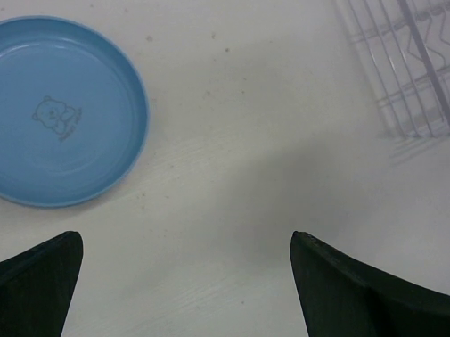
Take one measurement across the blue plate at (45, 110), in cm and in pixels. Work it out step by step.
Physical size ≈ 19.7 cm
Opposite edges: (43, 17), (43, 206)
Size in the image = 206 - 17 = 189 px
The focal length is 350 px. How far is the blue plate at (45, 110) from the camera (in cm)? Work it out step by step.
Distance = focal length × physical size / size in the image = 350 × 19.7 / 189 = 36.5 cm
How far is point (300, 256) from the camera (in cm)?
13.5
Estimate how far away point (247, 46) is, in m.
0.50
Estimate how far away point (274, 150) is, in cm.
49.5
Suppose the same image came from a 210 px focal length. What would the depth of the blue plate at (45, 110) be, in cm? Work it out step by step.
Distance = focal length × physical size / size in the image = 210 × 19.7 / 189 = 21.9 cm
